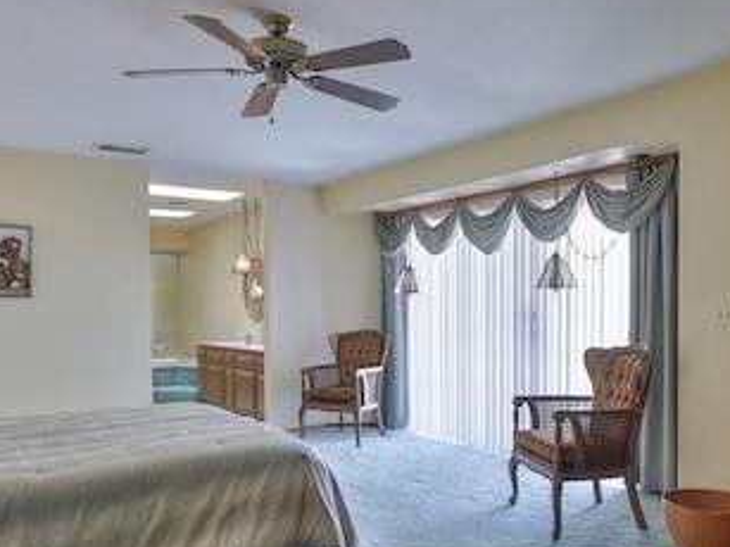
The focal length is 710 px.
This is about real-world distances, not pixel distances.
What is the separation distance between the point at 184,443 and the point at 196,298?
738cm

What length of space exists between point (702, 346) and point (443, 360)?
9.78 feet

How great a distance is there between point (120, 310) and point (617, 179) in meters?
4.03

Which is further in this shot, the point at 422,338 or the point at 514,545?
the point at 422,338

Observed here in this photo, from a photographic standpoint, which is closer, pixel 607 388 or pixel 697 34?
pixel 697 34

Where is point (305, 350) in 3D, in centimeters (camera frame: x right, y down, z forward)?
(-59, 80, 711)

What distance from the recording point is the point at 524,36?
3.44 m

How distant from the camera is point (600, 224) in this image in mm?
4985

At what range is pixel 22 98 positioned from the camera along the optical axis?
4.39m

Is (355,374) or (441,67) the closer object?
(441,67)

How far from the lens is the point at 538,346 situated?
18.1ft

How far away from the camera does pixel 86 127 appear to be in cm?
504

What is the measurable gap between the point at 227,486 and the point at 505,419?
11.9 feet

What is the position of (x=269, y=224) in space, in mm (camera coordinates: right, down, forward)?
(-908, -436, 6995)

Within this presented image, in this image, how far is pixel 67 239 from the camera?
231 inches

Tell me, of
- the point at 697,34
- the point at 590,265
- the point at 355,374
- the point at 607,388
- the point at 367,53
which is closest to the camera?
the point at 367,53

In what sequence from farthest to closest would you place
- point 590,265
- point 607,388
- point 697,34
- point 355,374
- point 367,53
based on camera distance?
point 355,374 > point 590,265 > point 607,388 > point 697,34 > point 367,53

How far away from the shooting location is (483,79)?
408cm

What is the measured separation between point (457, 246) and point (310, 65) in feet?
11.9

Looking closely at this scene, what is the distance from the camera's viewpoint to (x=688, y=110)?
401 centimetres

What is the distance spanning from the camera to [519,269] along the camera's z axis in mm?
5787

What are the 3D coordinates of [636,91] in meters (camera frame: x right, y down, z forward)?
(1.58, -1.03, 4.27)

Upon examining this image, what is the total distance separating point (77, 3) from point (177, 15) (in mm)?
392
